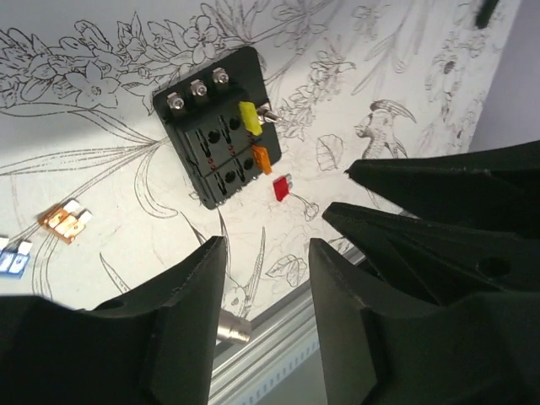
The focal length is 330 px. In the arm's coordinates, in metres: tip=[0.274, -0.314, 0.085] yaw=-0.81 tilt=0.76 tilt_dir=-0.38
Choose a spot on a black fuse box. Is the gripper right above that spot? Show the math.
Black fuse box: pixel (197, 110)
Where the gripper would land: (171, 177)
Error right in the picture ~ 0.017 m
Error up in the picture ~ 0.041 m
Picture right, in the arm's axes = (cos(yaw), sin(yaw)) = (cos(-0.81), sin(-0.81)) = (0.689, -0.724)
Picture up, in the arm's axes = (-sin(yaw), cos(yaw)) = (0.724, 0.689)
Move = error right * picture right + error up * picture up = 0.017 * (0.689, -0.724) + 0.041 * (0.724, 0.689) = (0.041, 0.016) m
Goal = tip + move = (0.274, -0.314) + (0.041, 0.016) = (0.315, -0.298) m
Length of the move = sqrt(0.041**2 + 0.016**2) = 0.044 m
Lined up (within 0.02 m)? 0.044 >= 0.02, so no
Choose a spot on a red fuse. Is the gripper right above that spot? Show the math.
Red fuse: pixel (283, 183)
Where the gripper would land: (171, 177)
Error right in the picture ~ 0.092 m
Error up in the picture ~ -0.039 m
Picture right, in the arm's axes = (cos(yaw), sin(yaw)) = (cos(-0.81), sin(-0.81)) = (0.689, -0.724)
Picture up, in the arm's axes = (-sin(yaw), cos(yaw)) = (0.724, 0.689)
Move = error right * picture right + error up * picture up = 0.092 * (0.689, -0.724) + (-0.039) * (0.724, 0.689) = (0.035, -0.093) m
Goal = tip + move = (0.274, -0.314) + (0.035, -0.093) = (0.309, -0.407) m
Length of the move = sqrt(0.035**2 + (-0.093)**2) = 0.099 m
Lined up (within 0.02 m)? 0.099 >= 0.02, so no
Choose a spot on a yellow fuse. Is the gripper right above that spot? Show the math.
Yellow fuse: pixel (248, 110)
Where the gripper would land: (171, 177)
Error right in the picture ~ 0.039 m
Error up in the picture ~ 0.039 m
Picture right, in the arm's axes = (cos(yaw), sin(yaw)) = (cos(-0.81), sin(-0.81)) = (0.689, -0.724)
Picture up, in the arm's axes = (-sin(yaw), cos(yaw)) = (0.724, 0.689)
Move = error right * picture right + error up * picture up = 0.039 * (0.689, -0.724) + 0.039 * (0.724, 0.689) = (0.055, -0.001) m
Goal = tip + move = (0.274, -0.314) + (0.055, -0.001) = (0.329, -0.315) m
Length of the move = sqrt(0.055**2 + (-0.001)**2) = 0.055 m
Lined up (within 0.02 m)? 0.055 >= 0.02, so no
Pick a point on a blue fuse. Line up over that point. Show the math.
Blue fuse: pixel (13, 261)
Where the gripper would land: (171, 177)
Error right in the picture ~ -0.088 m
Error up in the picture ~ -0.014 m
Picture right, in the arm's axes = (cos(yaw), sin(yaw)) = (cos(-0.81), sin(-0.81)) = (0.689, -0.724)
Picture up, in the arm's axes = (-sin(yaw), cos(yaw)) = (0.724, 0.689)
Move = error right * picture right + error up * picture up = -0.088 * (0.689, -0.724) + (-0.014) * (0.724, 0.689) = (-0.071, 0.054) m
Goal = tip + move = (0.274, -0.314) + (-0.071, 0.054) = (0.203, -0.260) m
Length of the move = sqrt((-0.071)**2 + 0.054**2) = 0.089 m
Already lined up (within 0.02 m)? 0.089 >= 0.02, so no
